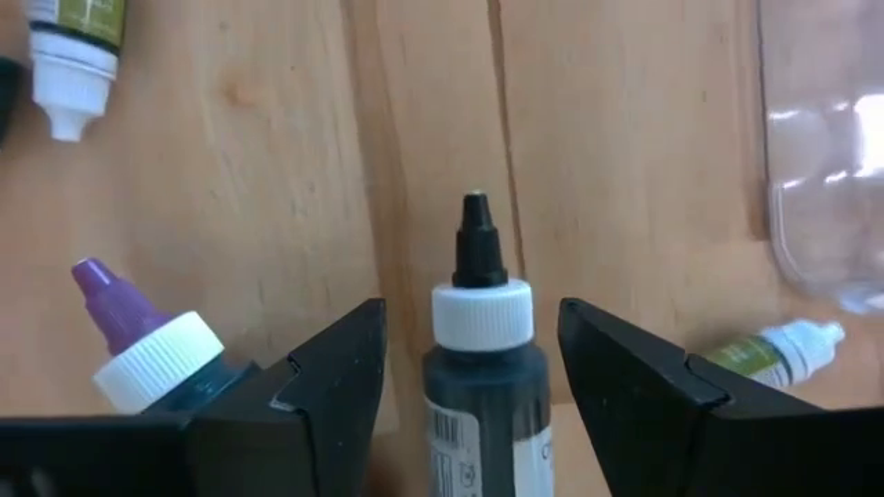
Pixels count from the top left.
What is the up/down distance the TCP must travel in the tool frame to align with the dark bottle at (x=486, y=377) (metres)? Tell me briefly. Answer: 0.006 meters down in the wrist view.
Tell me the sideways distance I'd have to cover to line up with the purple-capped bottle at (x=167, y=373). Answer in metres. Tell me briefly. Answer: Should be 0.074 meters left.
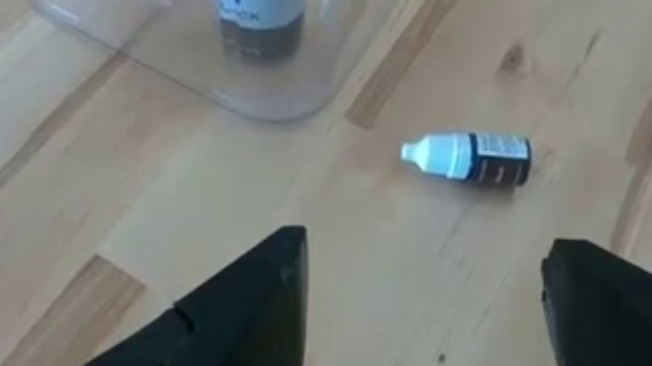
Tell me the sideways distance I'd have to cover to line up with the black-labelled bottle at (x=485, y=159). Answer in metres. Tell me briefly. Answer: Should be 0.032 meters right.
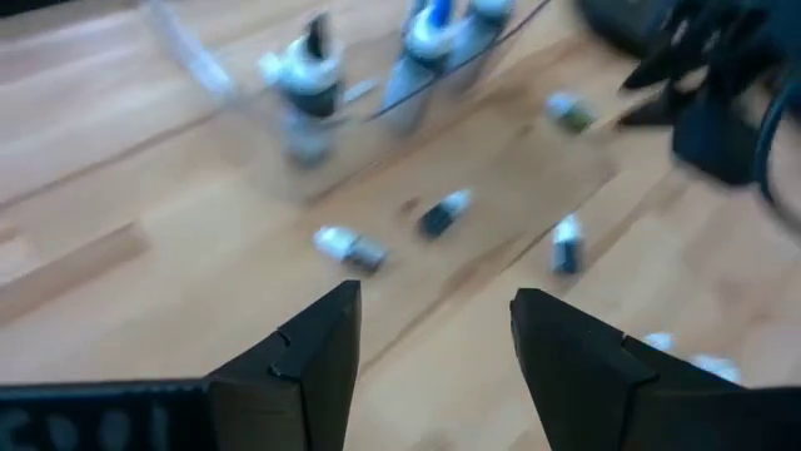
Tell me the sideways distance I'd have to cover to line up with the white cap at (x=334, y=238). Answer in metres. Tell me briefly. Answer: Should be 0.058 meters left.
